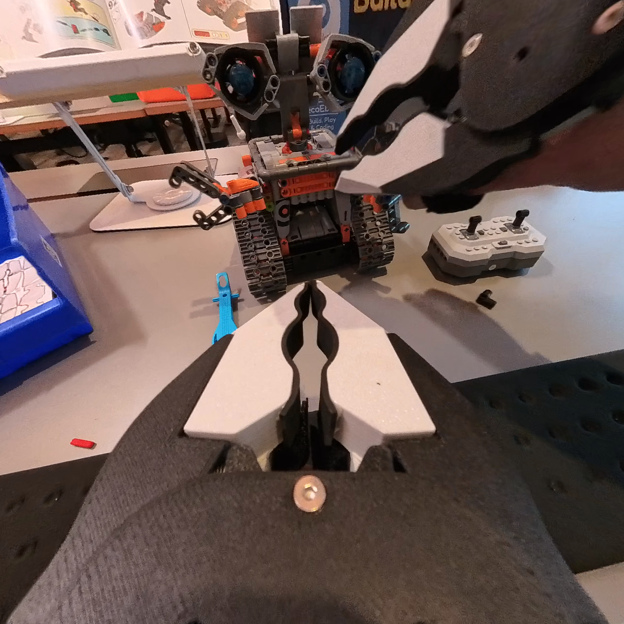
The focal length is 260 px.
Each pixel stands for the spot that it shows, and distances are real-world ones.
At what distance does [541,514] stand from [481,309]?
0.165 meters

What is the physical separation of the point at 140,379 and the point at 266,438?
0.208 m

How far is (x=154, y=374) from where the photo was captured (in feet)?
0.746

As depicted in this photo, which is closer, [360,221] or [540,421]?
[540,421]

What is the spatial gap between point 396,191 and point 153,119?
6.823 feet

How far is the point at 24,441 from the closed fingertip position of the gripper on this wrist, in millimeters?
248

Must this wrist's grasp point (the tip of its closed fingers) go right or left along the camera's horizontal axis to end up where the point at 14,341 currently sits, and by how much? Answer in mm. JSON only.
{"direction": "left", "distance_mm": 239}

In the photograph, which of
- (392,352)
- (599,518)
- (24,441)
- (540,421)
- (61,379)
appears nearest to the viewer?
(392,352)

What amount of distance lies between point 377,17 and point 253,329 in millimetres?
350

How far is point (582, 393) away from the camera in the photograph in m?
0.175

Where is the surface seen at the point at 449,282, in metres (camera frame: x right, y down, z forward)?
(0.146, -0.031, 0.277)

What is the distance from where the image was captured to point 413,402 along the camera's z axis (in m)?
0.071

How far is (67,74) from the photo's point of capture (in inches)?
10.64

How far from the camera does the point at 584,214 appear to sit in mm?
341

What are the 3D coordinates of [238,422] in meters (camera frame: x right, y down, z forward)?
(-0.019, 0.028, 0.066)

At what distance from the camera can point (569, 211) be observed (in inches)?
13.72

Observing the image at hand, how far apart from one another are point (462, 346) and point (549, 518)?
0.120 m

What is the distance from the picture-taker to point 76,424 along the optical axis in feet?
0.665

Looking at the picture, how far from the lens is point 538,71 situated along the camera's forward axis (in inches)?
3.31

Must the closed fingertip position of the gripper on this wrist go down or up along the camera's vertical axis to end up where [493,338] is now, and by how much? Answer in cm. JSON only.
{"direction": "down", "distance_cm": 3.8}

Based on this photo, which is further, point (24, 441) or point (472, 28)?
point (24, 441)

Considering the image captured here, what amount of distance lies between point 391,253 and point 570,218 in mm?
266

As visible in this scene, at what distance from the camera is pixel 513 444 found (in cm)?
15.6

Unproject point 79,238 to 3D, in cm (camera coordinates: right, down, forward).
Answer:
(-34.1, -10.8, 38.4)

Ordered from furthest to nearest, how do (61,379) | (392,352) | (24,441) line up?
(61,379) > (24,441) > (392,352)

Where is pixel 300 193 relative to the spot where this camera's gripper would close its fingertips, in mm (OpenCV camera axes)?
(-10, -88, 76)
